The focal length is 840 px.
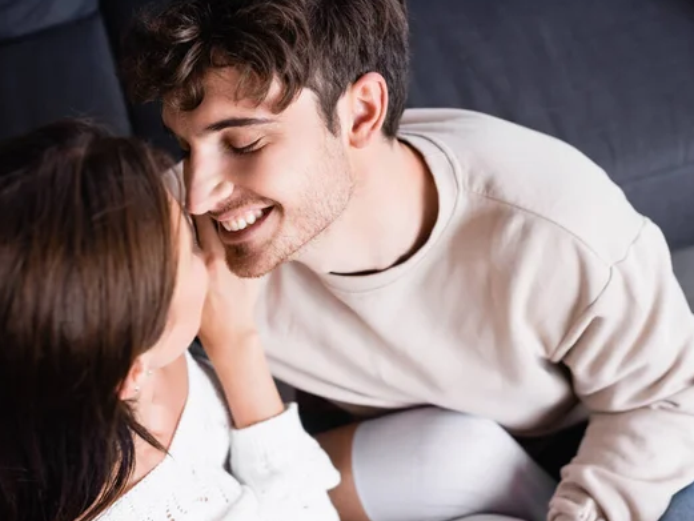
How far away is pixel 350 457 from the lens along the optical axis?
1276 millimetres

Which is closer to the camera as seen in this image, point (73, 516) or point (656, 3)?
point (73, 516)

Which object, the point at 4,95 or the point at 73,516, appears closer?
the point at 73,516

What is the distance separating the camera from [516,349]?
112 centimetres

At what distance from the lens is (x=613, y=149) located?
1.47 m

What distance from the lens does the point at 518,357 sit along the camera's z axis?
44.6 inches

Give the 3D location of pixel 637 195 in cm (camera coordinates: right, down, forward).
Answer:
(51, -12, 148)

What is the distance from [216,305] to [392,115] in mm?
339

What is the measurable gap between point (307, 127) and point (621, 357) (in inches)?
19.8

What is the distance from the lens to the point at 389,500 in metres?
1.23

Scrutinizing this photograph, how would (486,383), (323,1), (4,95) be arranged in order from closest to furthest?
(323,1) < (486,383) < (4,95)

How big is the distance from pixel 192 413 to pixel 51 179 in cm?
47

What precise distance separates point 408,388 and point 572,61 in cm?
73

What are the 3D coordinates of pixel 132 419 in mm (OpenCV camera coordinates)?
(-210, 155, 816)

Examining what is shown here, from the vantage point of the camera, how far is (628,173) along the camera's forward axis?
1.46 meters

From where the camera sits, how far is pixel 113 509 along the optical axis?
3.01 feet

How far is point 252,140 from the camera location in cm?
97

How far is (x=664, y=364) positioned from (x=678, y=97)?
2.08 feet

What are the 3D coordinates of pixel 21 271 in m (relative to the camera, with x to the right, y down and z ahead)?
(-0.25, 0.01, 0.64)

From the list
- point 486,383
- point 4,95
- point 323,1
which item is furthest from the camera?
point 4,95

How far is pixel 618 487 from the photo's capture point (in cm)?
110

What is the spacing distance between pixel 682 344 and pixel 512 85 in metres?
0.64

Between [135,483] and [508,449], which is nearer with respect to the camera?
[135,483]
